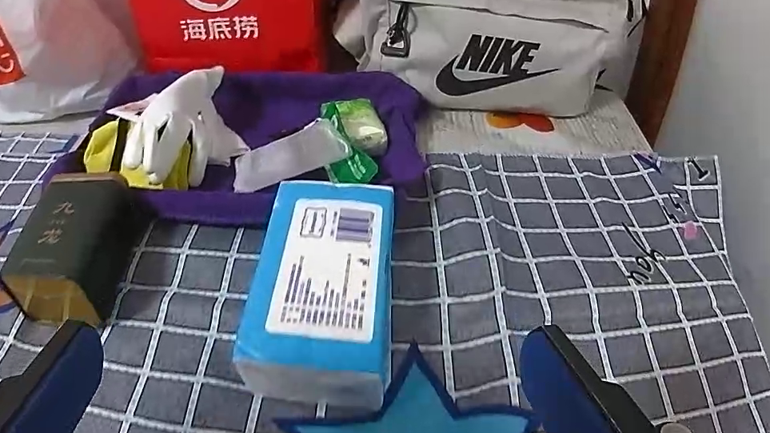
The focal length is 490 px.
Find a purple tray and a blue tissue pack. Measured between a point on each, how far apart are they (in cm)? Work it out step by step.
Purple tray: pixel (382, 100), depth: about 52.4 cm
Blue tissue pack: pixel (319, 289), depth: about 30.4 cm
Offset across the image: about 17.2 cm
Depth offset = 52.4 - 30.4 = 22.0 cm
Distance = sqrt(offset across the image^2 + depth offset^2) = sqrt(17.2^2 + 22.0^2) = 27.9 cm
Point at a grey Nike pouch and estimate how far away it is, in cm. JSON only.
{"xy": [494, 33], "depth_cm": 49.1}
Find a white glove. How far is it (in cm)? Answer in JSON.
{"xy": [174, 113], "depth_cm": 43.6}
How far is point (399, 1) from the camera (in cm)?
51.1
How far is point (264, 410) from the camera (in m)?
0.297
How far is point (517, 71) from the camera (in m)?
0.505
